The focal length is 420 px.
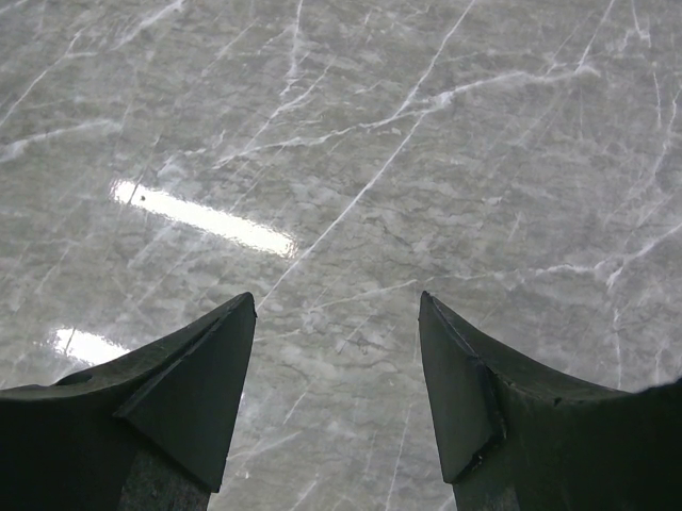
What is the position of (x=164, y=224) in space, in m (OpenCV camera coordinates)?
(-0.158, -0.025, 0.358)

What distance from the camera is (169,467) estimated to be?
83 mm

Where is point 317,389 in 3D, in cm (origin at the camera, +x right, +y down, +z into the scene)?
(-2.6, 11.0, 34.0)

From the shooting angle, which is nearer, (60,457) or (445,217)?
(60,457)

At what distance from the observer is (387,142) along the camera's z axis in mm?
374

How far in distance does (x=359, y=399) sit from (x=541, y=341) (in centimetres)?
16.0

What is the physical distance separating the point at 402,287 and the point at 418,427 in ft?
0.372

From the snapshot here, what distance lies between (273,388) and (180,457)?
262 millimetres

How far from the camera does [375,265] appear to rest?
35.7cm

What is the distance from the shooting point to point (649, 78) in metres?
0.389

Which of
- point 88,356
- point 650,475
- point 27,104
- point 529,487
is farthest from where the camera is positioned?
point 27,104

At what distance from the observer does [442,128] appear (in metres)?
0.377

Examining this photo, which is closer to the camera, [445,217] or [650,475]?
[650,475]

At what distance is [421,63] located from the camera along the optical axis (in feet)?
1.266

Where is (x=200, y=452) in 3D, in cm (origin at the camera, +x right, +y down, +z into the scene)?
(-3.5, 4.7, 9.8)

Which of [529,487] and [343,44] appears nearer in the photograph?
[529,487]

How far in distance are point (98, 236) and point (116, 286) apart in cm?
4.7

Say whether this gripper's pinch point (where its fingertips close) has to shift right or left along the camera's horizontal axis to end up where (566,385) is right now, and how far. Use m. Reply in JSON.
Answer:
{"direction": "right", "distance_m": 0.043}

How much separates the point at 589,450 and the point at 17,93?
1.606 ft

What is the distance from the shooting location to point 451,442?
10.0cm

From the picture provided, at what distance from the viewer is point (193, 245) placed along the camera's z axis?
0.356 metres

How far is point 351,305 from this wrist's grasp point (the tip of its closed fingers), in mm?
204

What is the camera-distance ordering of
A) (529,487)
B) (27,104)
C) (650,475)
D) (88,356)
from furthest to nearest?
(27,104) → (88,356) → (529,487) → (650,475)

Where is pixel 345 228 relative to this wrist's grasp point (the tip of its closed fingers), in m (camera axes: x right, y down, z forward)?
(0.002, -0.040, 0.212)

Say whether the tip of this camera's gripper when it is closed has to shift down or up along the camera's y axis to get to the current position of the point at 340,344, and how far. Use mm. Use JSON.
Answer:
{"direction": "down", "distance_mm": 57}

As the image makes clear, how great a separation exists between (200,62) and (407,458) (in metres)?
0.389

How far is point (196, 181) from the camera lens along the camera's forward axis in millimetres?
364
